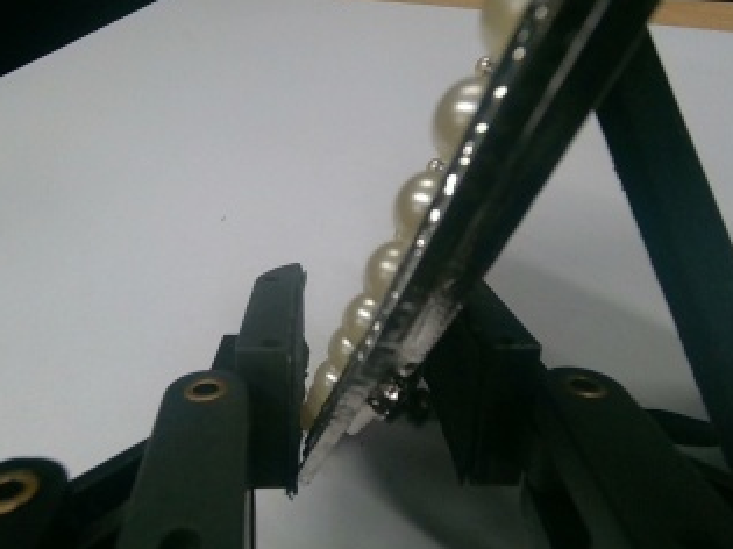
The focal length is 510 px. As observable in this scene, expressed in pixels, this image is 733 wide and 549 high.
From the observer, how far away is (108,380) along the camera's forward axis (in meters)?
0.17

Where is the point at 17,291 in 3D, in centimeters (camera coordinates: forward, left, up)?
(21.1, 15.5, -0.8)

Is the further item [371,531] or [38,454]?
[38,454]

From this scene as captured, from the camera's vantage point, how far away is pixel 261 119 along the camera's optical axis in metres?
0.29

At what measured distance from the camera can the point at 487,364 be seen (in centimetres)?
7.6

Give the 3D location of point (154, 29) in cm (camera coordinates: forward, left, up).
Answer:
(42.3, 18.4, 21.4)

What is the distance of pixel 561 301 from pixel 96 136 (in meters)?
0.28

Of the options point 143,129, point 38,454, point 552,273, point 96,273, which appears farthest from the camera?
point 143,129

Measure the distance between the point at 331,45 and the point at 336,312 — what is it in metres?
0.24

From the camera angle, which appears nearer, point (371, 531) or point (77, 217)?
point (371, 531)

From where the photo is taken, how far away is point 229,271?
20.7 centimetres

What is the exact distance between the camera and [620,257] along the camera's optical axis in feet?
0.63

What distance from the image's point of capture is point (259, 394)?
73 mm

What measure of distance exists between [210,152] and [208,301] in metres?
0.11

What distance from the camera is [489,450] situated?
0.08 metres

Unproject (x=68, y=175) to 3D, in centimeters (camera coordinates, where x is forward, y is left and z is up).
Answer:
(27.3, 16.9, 5.6)

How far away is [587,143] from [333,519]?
0.656 feet

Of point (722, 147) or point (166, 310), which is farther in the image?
point (722, 147)

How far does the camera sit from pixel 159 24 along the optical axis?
0.43 m

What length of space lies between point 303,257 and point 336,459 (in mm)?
88

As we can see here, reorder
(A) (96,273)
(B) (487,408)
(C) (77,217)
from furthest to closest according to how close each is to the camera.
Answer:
(C) (77,217)
(A) (96,273)
(B) (487,408)

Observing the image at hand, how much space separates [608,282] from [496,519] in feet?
0.31

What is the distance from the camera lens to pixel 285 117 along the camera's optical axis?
29.2 cm
